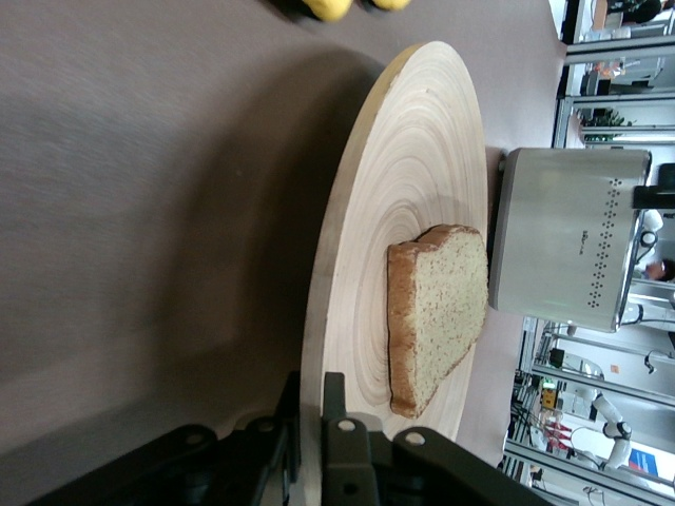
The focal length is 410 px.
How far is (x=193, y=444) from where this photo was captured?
108mm

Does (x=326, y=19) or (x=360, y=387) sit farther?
(x=360, y=387)

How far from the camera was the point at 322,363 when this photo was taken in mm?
129

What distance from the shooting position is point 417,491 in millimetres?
108

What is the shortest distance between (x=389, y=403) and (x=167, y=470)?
0.571 feet

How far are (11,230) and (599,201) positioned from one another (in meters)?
0.583

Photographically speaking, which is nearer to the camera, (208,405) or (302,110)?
(208,405)

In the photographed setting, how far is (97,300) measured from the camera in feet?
0.384

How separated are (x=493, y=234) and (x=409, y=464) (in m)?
0.540

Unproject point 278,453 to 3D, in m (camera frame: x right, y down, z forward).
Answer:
(-0.016, 0.052, 0.107)

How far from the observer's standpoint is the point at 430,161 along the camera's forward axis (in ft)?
0.844

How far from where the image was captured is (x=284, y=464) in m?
0.115

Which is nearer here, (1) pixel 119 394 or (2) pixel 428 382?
(1) pixel 119 394

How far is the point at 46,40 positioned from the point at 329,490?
4.83 inches

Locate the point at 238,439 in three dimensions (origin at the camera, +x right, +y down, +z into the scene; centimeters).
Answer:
(-2.9, 5.1, 11.4)

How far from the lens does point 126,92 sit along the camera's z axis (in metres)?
0.116

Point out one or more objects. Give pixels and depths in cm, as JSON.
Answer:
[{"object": "plate", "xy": [412, 190], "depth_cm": 24.8}, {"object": "bread", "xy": [438, 311], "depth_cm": 26.5}, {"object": "toaster", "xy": [571, 236], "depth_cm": 52.9}]

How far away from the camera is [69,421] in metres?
0.115
